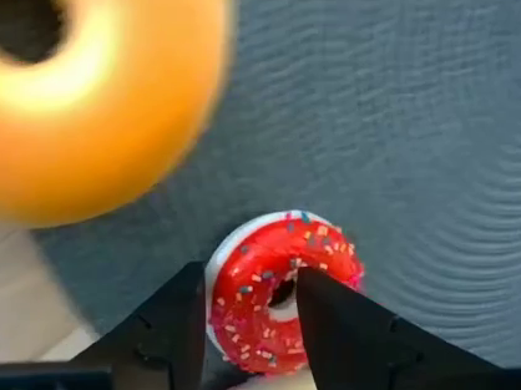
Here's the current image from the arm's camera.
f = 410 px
### Up or down, and how much, to bring the fingers in line with the big orange donut near (5, 96) in the wrist camera picture? Roughly is fine.
up: 5 centimeters

### Which direction, left or right, aligns the end effector with the big orange donut near (5, 96)?
left

